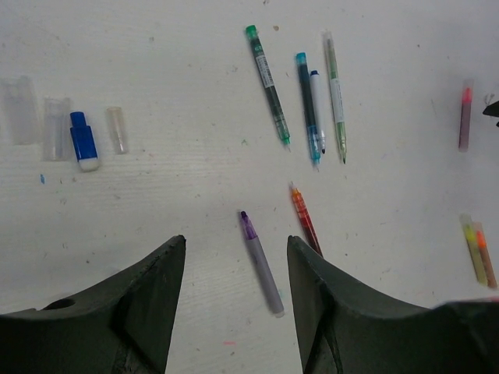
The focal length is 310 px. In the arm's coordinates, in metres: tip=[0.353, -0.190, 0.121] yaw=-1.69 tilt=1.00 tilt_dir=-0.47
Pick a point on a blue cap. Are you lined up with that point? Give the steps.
Blue cap: pixel (82, 140)
Spot straight below the gripper: (177, 228)
Error right in the image ≈ -0.070 m
Error up in the image ≈ 0.061 m
Image right, in the arm's axes = (cos(yaw), sin(yaw)) = (cos(-1.69), sin(-1.69)) = (-0.119, -0.993)
Image up, in the arm's axes = (-sin(yaw), cos(yaw)) = (0.993, -0.119)
Move = error right · image right + error up · image up = -0.070 · (-0.119, -0.993) + 0.061 · (0.993, -0.119) = (0.069, 0.062) m
Goal = tip + move = (0.353, -0.190) + (0.069, 0.062) = (0.422, -0.128) m
Distance to move = √(0.069² + 0.062²) = 0.093 m
Lined up (within 0.02 m)? 0.093 ≥ 0.02, so no
